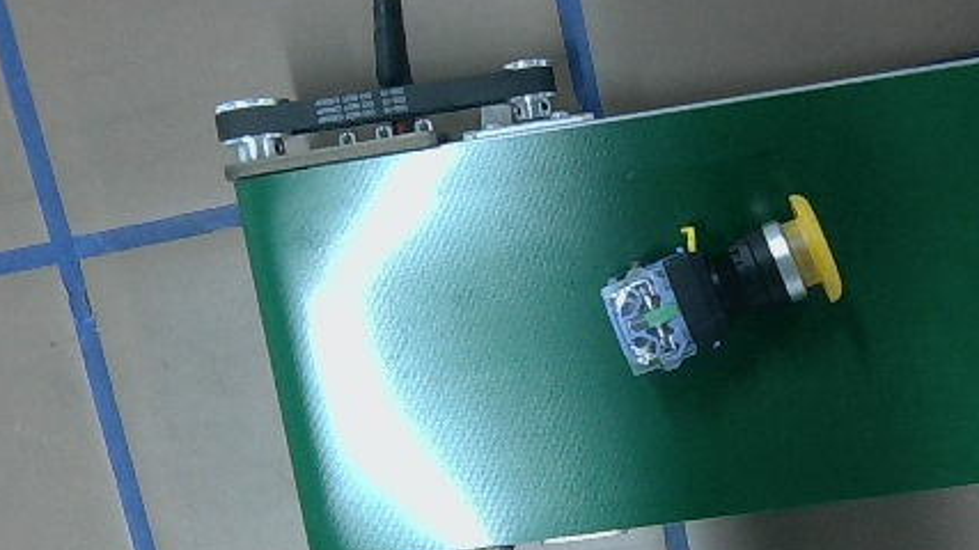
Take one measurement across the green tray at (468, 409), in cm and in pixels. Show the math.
True size ≈ 14.6 cm
Edges: (774, 94), (835, 497)
Size in pixels = √((835 - 774)² + (497 - 94)²) = 408 px
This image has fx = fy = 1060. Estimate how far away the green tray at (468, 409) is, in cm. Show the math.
Distance from the camera = focal length × true size / size in pixels = 1060 × 14.6 / 408 = 37.9 cm
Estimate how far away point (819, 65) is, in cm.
43.6
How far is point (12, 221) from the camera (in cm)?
46.7
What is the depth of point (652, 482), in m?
0.393
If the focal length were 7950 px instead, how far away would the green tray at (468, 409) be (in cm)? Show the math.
Distance from the camera = focal length × true size / size in pixels = 7950 × 14.6 / 408 = 284.5 cm
